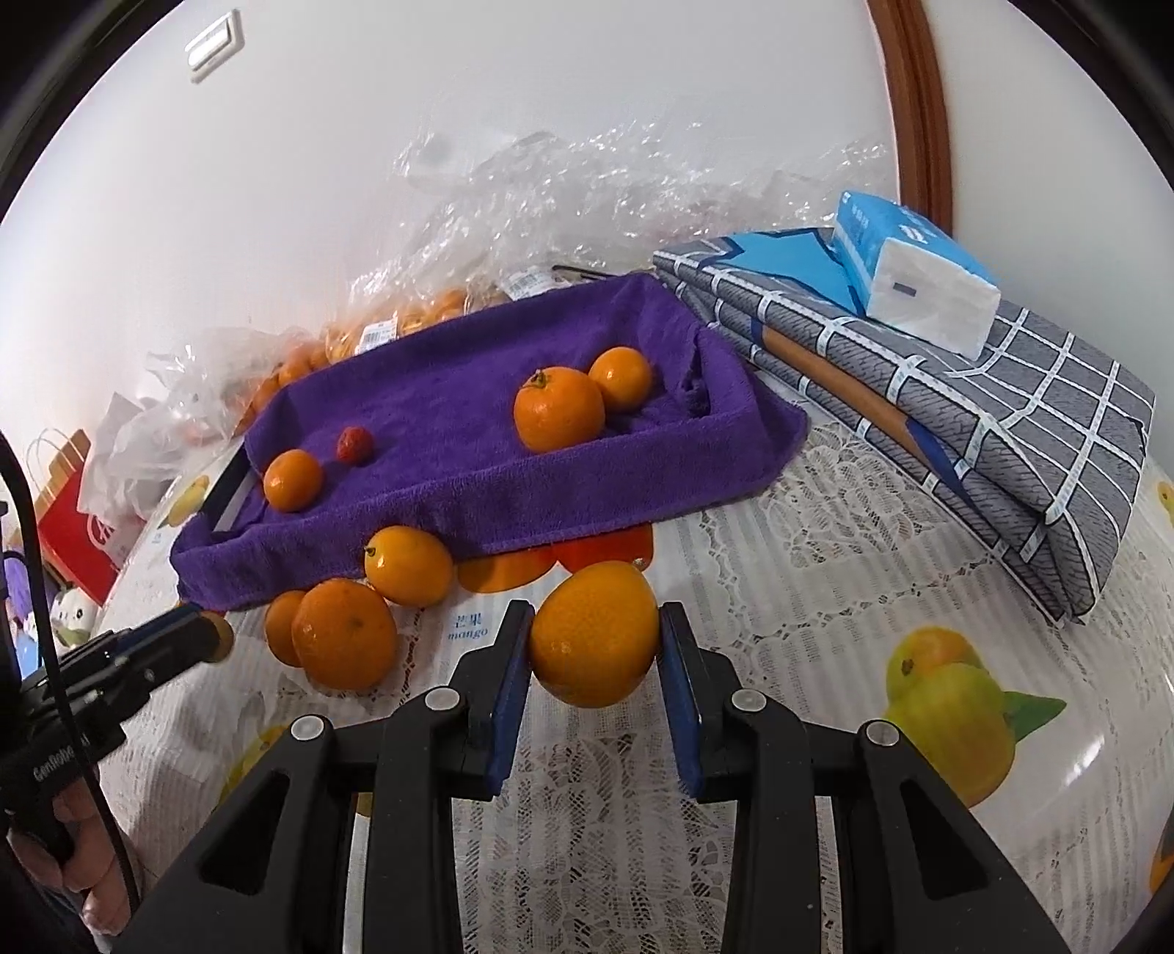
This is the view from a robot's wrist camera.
If a robot asked for the rightmost of the yellow-green fruit located at (952, 713) and the orange located at (596, 630) picked the yellow-green fruit located at (952, 713), did it make a mistake? Answer: no
If paper is unrolled rightward across the image from beyond both, which of the orange located at (596, 630) or the yellow-green fruit located at (952, 713) vanishes under it first? Answer: the orange
